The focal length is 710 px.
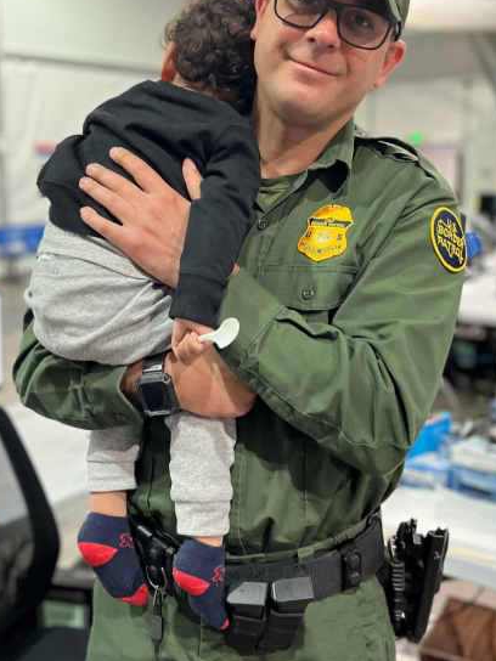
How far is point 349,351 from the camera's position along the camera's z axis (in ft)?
2.71

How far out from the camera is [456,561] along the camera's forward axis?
5.18 feet

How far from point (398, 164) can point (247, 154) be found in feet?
0.75

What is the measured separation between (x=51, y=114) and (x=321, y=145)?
28.1 feet

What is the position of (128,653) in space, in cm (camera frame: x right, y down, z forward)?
(-16, 44, 101)

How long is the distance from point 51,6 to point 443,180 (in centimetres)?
896

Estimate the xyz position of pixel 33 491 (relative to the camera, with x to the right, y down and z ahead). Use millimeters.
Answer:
(-499, 373, 1692)

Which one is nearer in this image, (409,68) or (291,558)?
(291,558)

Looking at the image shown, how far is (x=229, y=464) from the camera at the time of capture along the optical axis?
92 cm

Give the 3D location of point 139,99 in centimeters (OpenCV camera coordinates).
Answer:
(-15, -31, 94)

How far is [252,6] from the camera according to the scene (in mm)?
1046

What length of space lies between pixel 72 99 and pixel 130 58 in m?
1.27

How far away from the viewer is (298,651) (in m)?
0.95

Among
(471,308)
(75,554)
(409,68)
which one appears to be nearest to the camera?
(75,554)

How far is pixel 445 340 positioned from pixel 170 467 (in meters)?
0.38

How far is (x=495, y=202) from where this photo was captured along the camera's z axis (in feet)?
25.0

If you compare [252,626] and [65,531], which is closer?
[252,626]

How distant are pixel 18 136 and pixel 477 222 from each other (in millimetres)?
5409

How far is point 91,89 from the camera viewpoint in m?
9.36

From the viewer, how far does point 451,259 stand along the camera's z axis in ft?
2.96

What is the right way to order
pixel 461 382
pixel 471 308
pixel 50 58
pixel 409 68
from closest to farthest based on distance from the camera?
pixel 471 308, pixel 461 382, pixel 50 58, pixel 409 68

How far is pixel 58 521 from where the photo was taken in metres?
2.28
